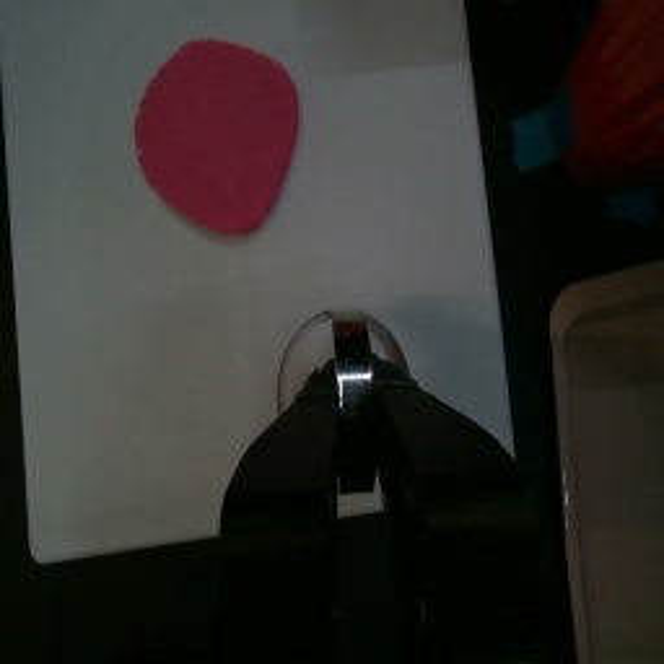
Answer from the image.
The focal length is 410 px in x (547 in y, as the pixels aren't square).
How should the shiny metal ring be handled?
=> It should be gripped firmly and kept upright, so that it does not slip or tilt when pressed down.
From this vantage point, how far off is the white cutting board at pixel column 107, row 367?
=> 230 millimeters
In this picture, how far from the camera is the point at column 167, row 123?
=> 229 millimeters
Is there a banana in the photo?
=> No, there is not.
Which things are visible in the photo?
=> The photo shows a flat pinkish-red piece of dough-like material, a white board, a black gripper holding a shiny ring-shaped cutter, part of a pale tray, and part of a red object with blue pieces.
